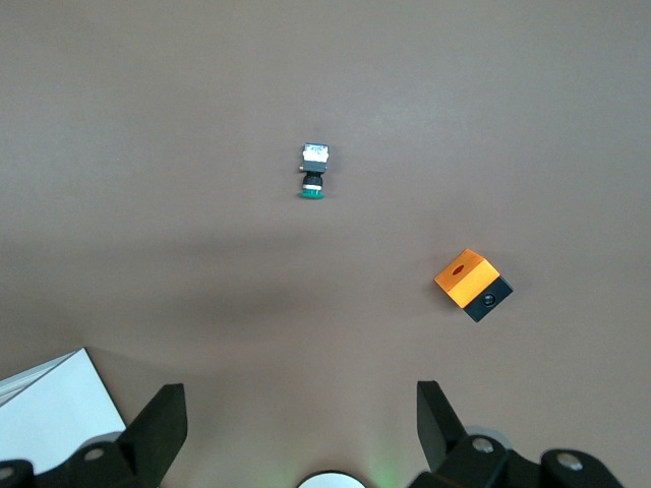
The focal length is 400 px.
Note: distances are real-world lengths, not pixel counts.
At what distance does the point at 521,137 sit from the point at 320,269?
36.4 cm

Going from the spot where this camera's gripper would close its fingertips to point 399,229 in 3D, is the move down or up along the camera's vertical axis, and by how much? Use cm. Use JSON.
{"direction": "up", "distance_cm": 8.5}

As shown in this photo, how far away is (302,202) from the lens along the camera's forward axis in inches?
23.91

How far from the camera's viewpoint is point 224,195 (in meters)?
0.606

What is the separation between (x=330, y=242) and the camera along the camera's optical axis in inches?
24.39

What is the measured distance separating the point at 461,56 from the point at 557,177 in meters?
0.234

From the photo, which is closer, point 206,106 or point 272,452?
point 206,106

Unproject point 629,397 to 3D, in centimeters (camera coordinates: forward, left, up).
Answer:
(66.7, -51.5, -25.9)

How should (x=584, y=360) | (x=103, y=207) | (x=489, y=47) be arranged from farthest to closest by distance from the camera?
(x=584, y=360), (x=103, y=207), (x=489, y=47)

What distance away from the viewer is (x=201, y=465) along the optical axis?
702 millimetres

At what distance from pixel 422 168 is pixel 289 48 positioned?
0.261 meters

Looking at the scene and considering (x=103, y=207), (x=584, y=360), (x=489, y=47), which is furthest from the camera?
(x=584, y=360)

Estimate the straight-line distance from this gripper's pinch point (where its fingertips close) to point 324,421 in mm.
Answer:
574

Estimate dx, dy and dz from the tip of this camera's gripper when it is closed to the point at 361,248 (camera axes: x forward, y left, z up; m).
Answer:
(0.457, -0.064, 0.055)

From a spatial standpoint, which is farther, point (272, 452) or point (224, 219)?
point (272, 452)

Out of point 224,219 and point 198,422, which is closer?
point 224,219

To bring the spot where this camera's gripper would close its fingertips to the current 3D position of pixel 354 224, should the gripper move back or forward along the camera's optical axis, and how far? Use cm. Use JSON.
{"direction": "forward", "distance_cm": 45.0}

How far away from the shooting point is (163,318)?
0.646 m

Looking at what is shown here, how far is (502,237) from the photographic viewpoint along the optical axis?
0.615 meters

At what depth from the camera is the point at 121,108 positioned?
0.581 meters

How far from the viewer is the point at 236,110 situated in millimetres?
581

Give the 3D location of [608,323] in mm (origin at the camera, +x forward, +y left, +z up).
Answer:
(641, -462, -129)

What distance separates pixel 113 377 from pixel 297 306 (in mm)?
343

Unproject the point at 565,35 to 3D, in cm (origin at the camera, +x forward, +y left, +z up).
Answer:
(55.6, -33.8, 30.1)

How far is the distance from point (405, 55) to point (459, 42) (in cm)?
7.9

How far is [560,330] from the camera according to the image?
0.645 meters

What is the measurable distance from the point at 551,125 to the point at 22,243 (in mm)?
840
